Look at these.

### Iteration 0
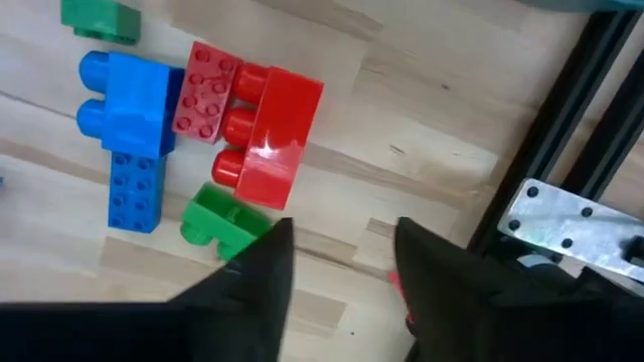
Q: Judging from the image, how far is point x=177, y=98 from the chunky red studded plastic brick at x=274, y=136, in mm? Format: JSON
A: {"result_mm": 74}
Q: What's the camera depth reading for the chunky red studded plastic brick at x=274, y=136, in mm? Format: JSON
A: {"result_mm": 224}
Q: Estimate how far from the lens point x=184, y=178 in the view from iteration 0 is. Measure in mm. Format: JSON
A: {"result_mm": 261}

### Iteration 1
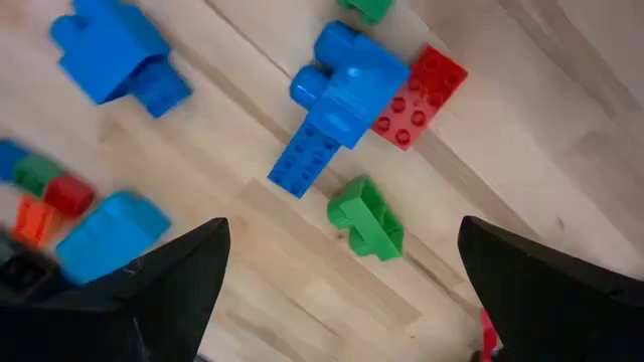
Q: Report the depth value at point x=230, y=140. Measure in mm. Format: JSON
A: {"result_mm": 270}
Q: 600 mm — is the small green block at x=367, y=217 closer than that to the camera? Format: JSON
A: {"result": true}
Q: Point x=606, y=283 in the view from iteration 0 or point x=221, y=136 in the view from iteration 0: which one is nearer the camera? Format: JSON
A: {"result": "point x=606, y=283 in the view from iteration 0"}
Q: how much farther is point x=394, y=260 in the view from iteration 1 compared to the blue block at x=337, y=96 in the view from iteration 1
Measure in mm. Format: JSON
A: {"result_mm": 93}
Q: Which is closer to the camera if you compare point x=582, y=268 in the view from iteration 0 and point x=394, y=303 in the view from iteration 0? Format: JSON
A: {"result": "point x=582, y=268 in the view from iteration 0"}
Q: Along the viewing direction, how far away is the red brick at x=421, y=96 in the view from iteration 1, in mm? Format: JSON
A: {"result_mm": 208}
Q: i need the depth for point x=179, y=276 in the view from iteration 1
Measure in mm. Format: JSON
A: {"result_mm": 73}
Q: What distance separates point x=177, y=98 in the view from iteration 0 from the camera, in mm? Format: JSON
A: {"result_mm": 228}
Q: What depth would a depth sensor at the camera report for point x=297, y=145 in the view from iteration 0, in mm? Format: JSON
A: {"result_mm": 228}
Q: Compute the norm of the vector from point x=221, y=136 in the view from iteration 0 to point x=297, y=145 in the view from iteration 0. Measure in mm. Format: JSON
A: {"result_mm": 59}
